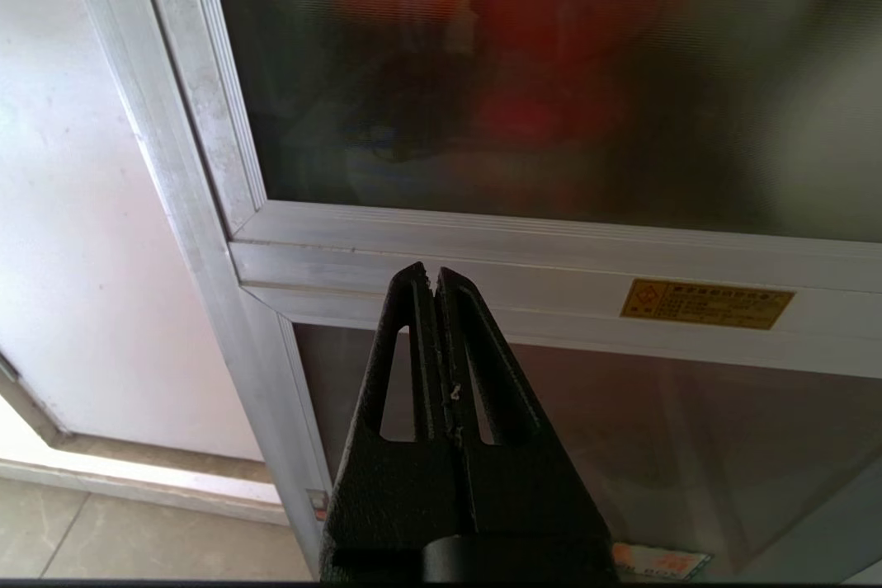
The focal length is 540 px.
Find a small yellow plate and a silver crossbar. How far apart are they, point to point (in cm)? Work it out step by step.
Small yellow plate: pixel (706, 303), depth ≈ 32.8 cm
Silver crossbar: pixel (516, 264), depth ≈ 33.6 cm
Offset in the image plane ≈ 11.8 cm
Depth offset = 33.6 - 32.8 = 0.8 cm
Distance = √(offset in the image plane² + depth offset²) = √(11.8² + 0.8²) = 11.8 cm
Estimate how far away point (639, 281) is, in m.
0.327
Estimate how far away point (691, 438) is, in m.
0.426
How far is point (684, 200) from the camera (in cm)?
30.1
